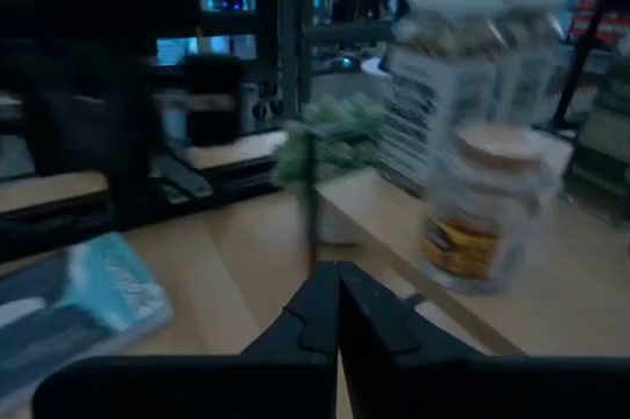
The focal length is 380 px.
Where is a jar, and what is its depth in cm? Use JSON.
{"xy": [490, 180], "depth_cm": 13.6}
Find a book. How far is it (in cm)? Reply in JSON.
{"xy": [69, 308], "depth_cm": 32.0}
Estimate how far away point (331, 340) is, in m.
0.062
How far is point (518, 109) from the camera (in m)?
0.216
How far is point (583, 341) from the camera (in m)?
0.131
